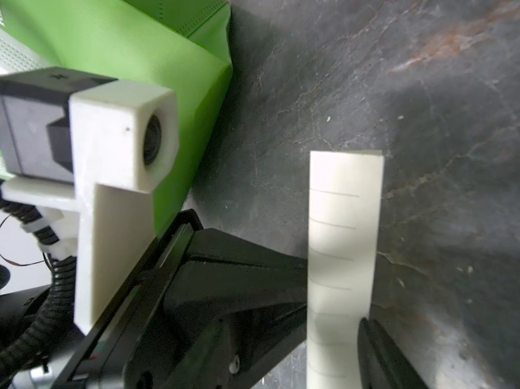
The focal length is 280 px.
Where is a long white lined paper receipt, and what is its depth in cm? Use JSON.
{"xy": [345, 176], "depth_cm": 9.0}
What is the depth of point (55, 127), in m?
0.08
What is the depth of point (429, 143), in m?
0.11
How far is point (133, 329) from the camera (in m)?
0.10
